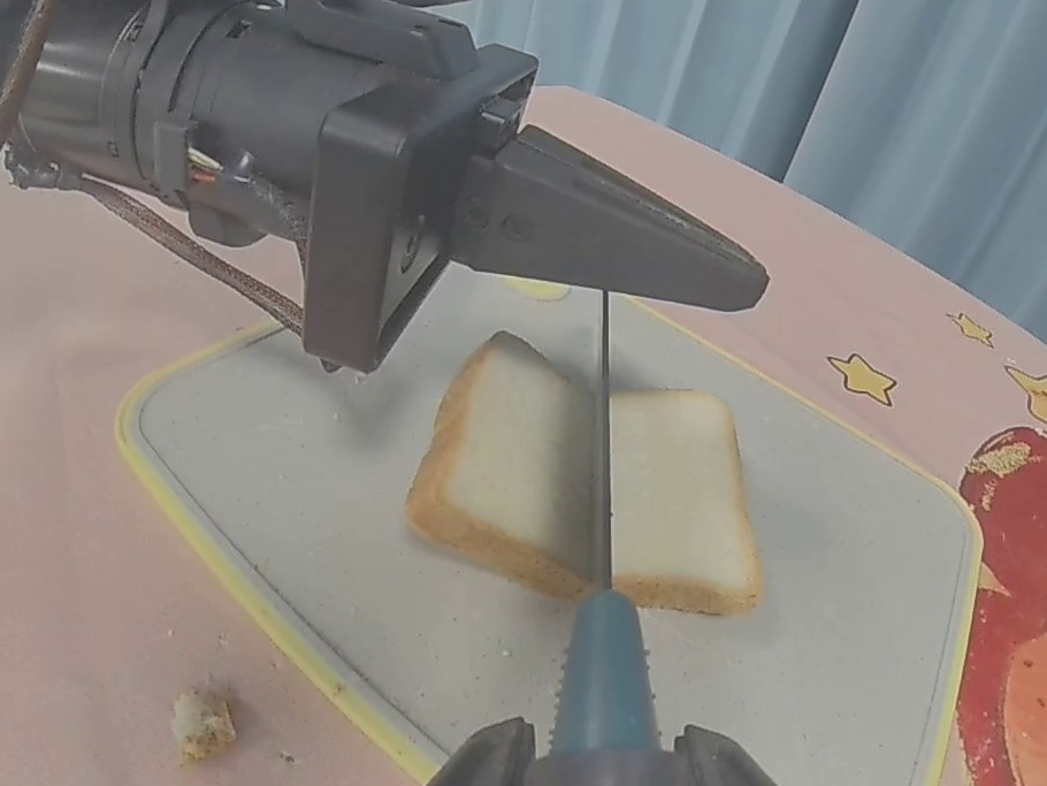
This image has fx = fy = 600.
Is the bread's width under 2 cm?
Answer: nope
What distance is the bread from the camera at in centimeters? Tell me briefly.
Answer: 16.4 cm from the camera.
